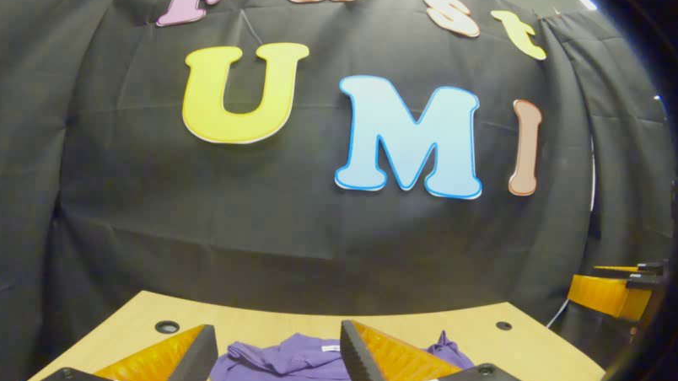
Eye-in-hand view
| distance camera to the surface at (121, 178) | 0.585 m |
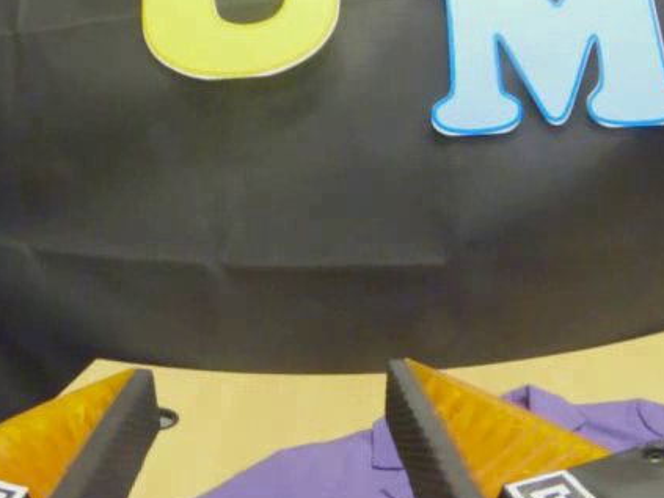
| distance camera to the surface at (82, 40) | 0.652 m |
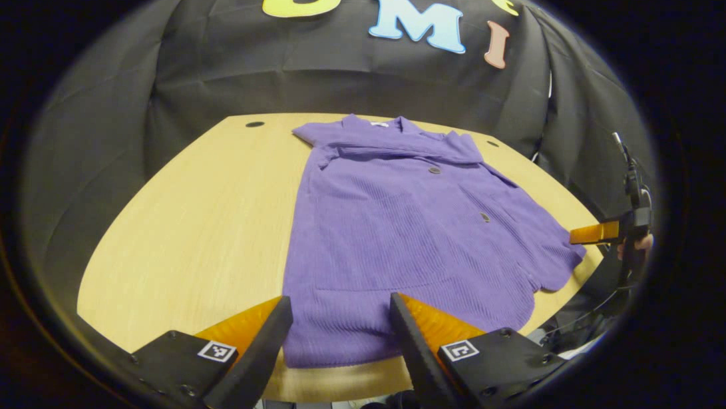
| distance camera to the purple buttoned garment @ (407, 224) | 0.264 m |
